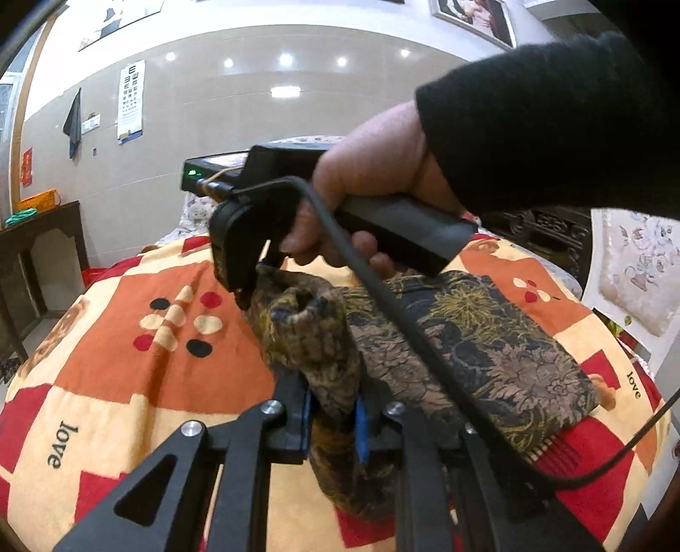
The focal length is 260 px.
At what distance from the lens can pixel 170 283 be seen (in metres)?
0.342

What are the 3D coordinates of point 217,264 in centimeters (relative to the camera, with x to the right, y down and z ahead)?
(-7.8, -1.8, 17.1)

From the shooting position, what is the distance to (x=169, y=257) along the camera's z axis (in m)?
0.436

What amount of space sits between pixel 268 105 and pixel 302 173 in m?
1.286

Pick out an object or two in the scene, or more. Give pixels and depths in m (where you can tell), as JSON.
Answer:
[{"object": "dark wooden table", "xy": [44, 222]}, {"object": "black cable", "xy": [425, 353]}, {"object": "dark garment", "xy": [489, 340], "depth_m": 0.271}, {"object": "white embroidered cloth", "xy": [633, 272]}]

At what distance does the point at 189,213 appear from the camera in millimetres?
918

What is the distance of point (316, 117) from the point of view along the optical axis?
1.113 m

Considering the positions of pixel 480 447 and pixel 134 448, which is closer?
pixel 480 447

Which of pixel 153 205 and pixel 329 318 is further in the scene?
pixel 153 205

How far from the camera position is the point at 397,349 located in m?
0.266

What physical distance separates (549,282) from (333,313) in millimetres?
647

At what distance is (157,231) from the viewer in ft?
3.983

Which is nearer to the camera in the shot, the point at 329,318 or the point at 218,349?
the point at 329,318

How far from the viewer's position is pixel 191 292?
0.328 meters

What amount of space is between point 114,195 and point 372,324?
64.42 inches

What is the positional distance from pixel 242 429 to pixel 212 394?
0.182m

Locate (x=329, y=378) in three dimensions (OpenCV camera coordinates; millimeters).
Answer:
(0, 29, 82)

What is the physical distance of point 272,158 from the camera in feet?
0.413
